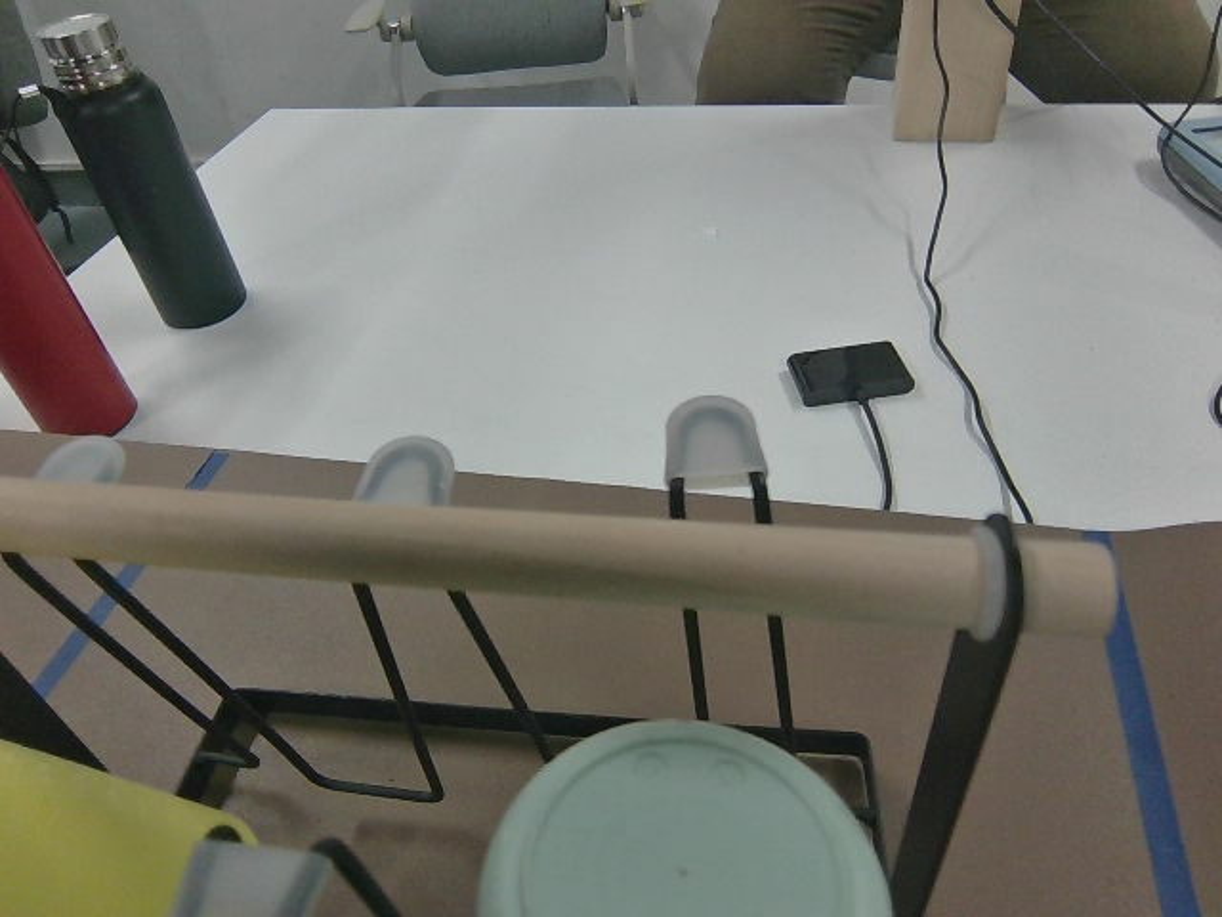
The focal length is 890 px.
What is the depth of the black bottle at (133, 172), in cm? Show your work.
Actual size: about 6.7 cm
Endpoints: (99, 190), (182, 148)
Apparent size = sqrt((182 - 99)^2 + (190 - 148)^2) = 93 px
Distance from the camera = focal length * actual size / apparent size = 890 * 6.7 / 93 = 64.1 cm
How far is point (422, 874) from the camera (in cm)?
28.1
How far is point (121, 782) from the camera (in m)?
0.186
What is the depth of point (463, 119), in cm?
101.1
